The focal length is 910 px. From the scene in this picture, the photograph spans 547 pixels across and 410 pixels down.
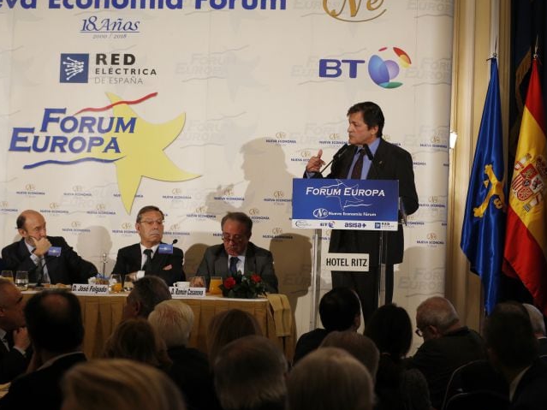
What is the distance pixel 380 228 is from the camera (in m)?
6.56

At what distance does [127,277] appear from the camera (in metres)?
7.40

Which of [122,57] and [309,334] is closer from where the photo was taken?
[309,334]

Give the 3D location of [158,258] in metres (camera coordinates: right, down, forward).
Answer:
(-0.97, 0.46, 7.76)

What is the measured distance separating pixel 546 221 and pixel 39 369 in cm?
618

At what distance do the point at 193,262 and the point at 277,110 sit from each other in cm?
165

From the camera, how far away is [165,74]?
8915mm

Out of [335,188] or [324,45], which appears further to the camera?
[324,45]

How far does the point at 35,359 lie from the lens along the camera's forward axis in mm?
3302

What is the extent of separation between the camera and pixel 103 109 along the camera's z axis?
8.95 m

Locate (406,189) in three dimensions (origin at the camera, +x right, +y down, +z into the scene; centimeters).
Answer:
(117, -14, 806)

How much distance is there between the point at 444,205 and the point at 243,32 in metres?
2.54

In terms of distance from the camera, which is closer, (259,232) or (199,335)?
(199,335)

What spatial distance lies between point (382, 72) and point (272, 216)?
171cm

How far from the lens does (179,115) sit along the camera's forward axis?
29.1 feet

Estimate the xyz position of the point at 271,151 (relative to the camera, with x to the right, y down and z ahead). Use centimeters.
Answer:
(-2, -51, 869)

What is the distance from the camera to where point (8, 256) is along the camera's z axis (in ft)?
26.2

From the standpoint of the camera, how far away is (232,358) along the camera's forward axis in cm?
246

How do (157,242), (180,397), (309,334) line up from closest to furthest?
1. (180,397)
2. (309,334)
3. (157,242)

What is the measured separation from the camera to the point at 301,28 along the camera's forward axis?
346 inches

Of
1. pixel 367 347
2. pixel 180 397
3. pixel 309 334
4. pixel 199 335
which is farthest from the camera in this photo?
pixel 199 335

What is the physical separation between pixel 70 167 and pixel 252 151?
70.9 inches

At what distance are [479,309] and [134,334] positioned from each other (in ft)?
20.1
